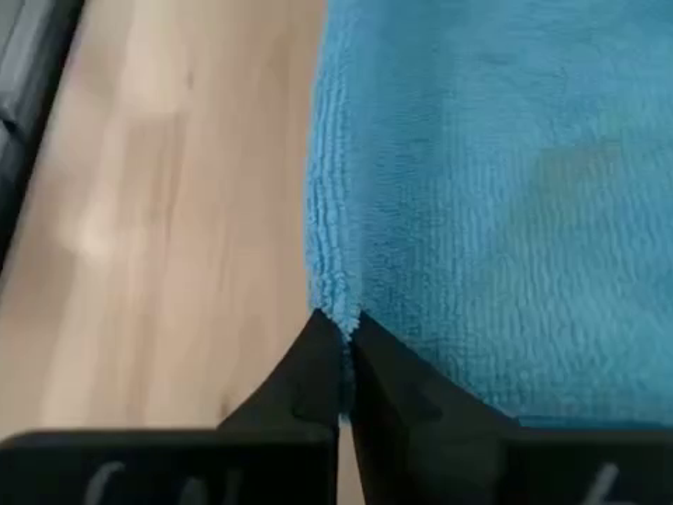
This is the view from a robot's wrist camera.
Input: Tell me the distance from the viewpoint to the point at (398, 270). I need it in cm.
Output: approx. 12.5 cm
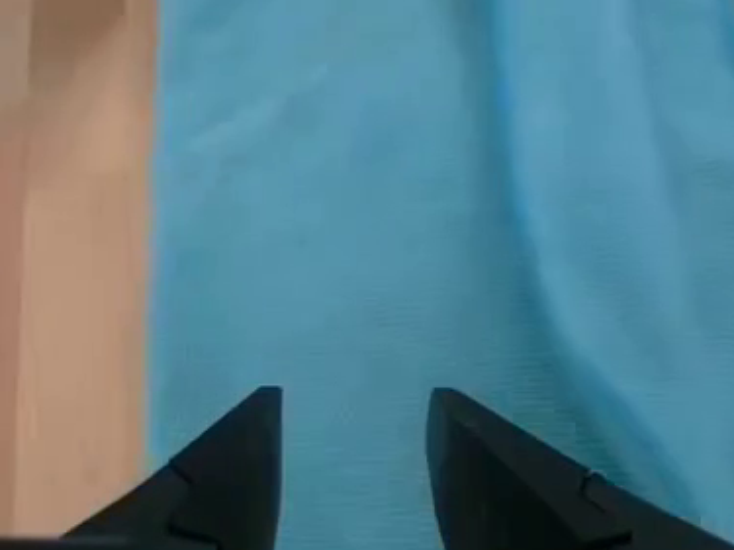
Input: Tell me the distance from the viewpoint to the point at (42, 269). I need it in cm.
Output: approx. 22.6 cm
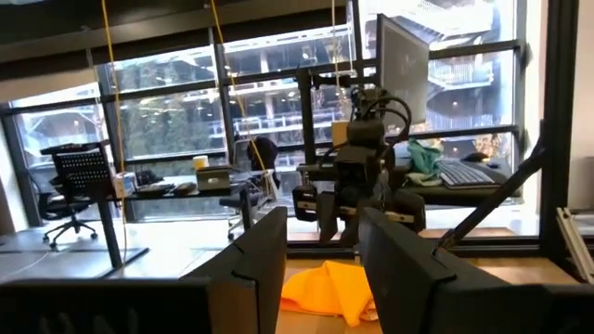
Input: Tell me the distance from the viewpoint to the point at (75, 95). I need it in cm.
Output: approx. 372.6 cm
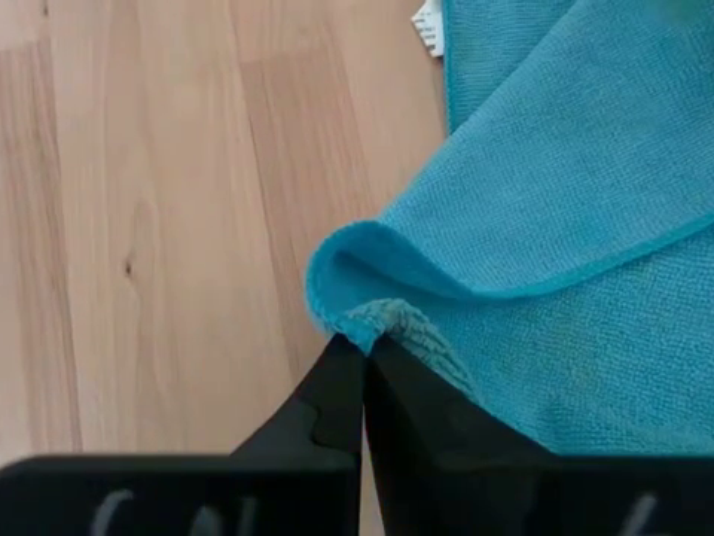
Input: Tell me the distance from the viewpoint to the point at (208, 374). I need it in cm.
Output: approx. 20.1 cm
